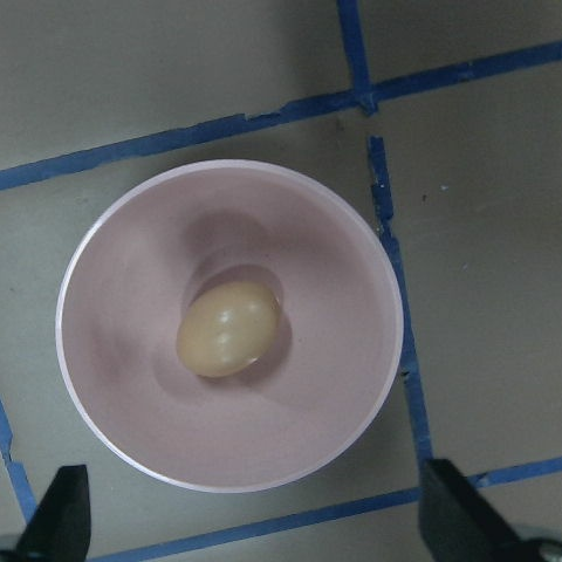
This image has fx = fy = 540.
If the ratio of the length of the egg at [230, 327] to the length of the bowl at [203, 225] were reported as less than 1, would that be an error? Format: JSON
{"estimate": "no"}

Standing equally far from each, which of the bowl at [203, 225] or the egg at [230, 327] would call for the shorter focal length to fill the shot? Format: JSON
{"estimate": "the bowl"}

